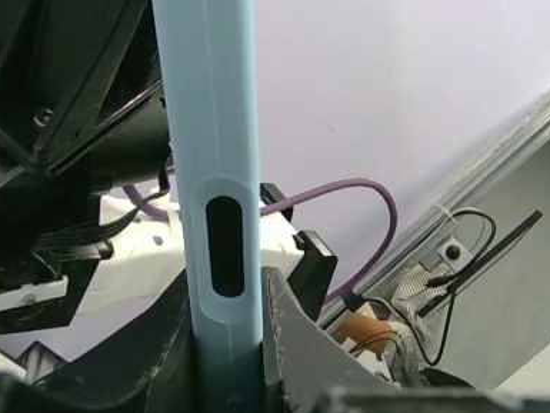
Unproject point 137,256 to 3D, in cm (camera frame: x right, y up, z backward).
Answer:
(-9.5, -3.4, -38.4)

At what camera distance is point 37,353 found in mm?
825

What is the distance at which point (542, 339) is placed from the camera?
269.2 centimetres

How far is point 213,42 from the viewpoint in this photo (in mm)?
70

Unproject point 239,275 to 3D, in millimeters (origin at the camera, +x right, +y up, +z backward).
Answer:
(-5, -10, -85)

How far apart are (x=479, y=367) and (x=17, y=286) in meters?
2.831

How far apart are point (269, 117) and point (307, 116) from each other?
5.8 centimetres

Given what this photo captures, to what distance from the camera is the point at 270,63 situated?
79.2cm

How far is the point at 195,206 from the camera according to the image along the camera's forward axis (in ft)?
0.261

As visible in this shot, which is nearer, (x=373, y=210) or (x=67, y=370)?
(x=67, y=370)

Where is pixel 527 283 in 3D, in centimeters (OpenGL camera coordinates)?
(131.8, -40.3, -296.0)

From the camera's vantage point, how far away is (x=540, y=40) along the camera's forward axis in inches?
33.96

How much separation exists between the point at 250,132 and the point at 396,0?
0.796m

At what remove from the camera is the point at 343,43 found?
31.67 inches

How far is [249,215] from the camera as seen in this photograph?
0.081 metres

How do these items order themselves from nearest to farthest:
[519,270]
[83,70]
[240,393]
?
[240,393], [83,70], [519,270]

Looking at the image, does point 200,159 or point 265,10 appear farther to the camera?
point 265,10

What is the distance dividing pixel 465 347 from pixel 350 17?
8.174 ft

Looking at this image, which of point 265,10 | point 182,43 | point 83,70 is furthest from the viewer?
point 265,10

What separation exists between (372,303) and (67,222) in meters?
0.669

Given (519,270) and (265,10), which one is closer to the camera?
(265,10)

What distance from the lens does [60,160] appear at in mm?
174

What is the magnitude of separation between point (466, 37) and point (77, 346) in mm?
753
